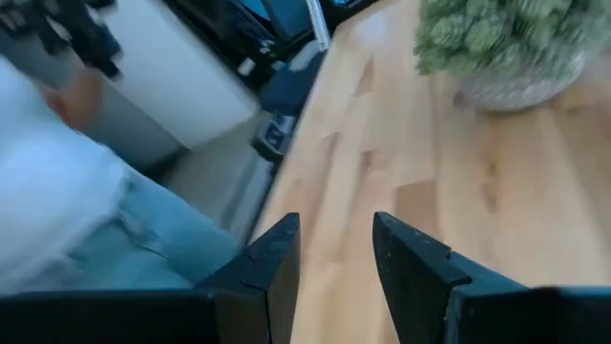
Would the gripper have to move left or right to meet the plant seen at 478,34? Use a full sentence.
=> To line up with the plant seen at 478,34, the gripper must shift right.
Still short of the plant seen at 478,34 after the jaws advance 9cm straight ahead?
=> Yes.
